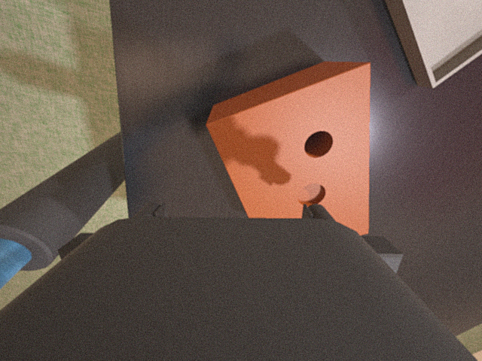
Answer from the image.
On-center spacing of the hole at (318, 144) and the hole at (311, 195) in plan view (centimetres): 4.5
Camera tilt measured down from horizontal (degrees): 58
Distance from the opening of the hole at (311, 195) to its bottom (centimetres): 0.5
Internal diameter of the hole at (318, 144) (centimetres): 2.0
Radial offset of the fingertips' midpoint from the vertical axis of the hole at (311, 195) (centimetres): 6.5
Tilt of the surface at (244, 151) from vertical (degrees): 90
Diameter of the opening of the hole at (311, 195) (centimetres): 2.3
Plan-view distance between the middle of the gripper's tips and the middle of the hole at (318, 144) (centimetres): 7.0
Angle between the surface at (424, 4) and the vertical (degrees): 90
